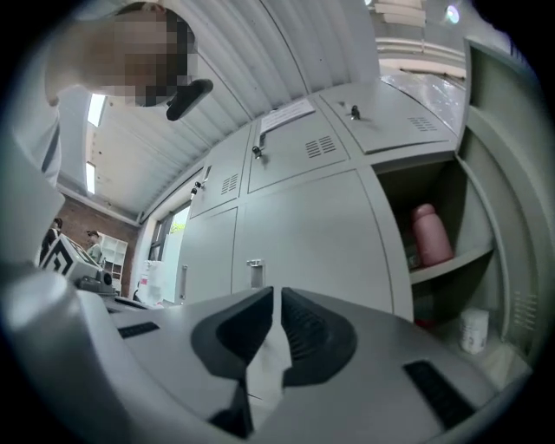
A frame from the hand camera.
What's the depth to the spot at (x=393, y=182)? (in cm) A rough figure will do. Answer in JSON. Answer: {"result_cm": 23}
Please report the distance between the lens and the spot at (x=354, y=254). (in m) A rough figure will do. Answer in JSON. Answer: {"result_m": 0.19}
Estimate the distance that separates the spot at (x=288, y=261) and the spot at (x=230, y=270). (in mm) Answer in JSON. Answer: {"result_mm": 150}
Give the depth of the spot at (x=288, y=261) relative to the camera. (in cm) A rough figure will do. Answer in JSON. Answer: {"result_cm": 23}
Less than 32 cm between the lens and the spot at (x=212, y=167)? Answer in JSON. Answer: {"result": false}
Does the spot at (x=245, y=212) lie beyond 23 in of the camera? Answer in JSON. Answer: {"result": false}
